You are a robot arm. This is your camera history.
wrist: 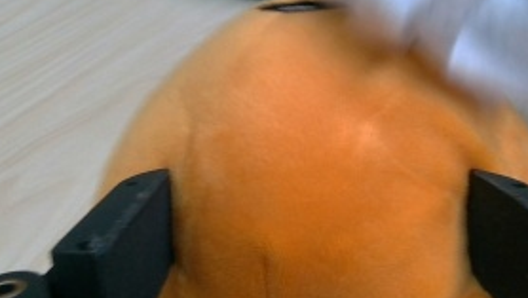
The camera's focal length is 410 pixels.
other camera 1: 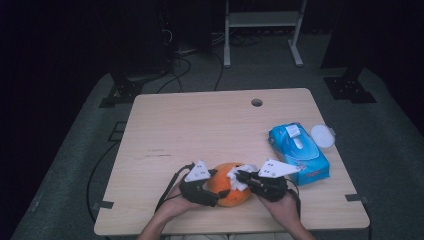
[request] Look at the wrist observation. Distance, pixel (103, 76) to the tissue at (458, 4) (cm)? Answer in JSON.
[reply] {"result_cm": 20}
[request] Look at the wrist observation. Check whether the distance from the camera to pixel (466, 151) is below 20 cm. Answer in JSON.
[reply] {"result": true}
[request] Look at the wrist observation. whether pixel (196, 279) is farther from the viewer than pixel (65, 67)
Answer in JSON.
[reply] {"result": false}
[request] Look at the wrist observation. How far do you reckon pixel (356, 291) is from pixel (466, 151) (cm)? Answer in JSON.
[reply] {"result_cm": 4}
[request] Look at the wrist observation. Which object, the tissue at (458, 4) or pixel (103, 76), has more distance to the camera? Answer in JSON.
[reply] {"result": "pixel (103, 76)"}
